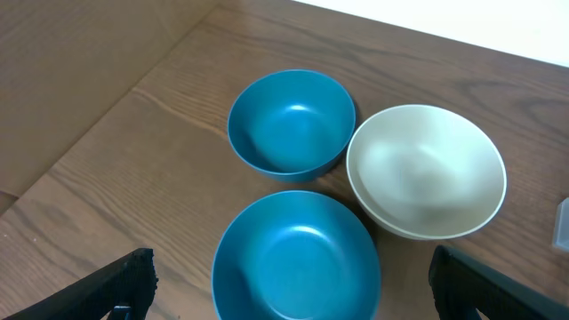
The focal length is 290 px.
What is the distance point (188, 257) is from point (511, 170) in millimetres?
434

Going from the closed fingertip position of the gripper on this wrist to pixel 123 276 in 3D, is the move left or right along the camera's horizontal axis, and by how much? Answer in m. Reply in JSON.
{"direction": "left", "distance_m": 0.044}

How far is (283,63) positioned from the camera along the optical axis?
1.707ft

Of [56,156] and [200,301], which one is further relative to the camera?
[56,156]

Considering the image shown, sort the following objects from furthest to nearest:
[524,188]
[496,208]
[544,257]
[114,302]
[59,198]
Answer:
[59,198]
[524,188]
[544,257]
[496,208]
[114,302]

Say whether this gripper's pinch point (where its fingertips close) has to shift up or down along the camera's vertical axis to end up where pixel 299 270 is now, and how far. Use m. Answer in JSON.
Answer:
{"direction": "down", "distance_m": 0.096}

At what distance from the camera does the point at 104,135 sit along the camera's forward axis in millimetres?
488

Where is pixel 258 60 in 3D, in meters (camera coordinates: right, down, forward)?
(-0.053, -0.184, 0.532)

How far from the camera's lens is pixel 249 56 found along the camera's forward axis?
1.775 feet

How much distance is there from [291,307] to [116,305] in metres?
0.280

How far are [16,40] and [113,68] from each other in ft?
0.431

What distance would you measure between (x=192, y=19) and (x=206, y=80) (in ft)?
0.570

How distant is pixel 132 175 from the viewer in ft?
1.446

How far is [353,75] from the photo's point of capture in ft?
1.596

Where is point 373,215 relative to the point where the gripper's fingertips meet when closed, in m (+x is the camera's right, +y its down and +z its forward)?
(0.094, 0.025, 0.214)

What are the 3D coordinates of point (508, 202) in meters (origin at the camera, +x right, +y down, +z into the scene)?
(0.274, 0.051, 0.353)

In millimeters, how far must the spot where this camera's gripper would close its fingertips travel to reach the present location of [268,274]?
267

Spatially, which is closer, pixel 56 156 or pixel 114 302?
pixel 114 302

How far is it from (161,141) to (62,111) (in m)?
0.161

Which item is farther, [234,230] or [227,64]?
[227,64]

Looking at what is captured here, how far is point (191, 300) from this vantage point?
0.342m

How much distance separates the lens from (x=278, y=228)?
35.5cm

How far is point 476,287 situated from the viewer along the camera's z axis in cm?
7.2

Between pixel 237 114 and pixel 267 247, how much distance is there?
0.619 ft

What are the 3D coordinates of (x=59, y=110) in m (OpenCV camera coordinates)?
(-0.359, -0.079, 0.450)

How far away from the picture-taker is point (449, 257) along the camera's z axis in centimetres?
8.5

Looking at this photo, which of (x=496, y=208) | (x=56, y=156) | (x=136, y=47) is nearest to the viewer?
(x=496, y=208)
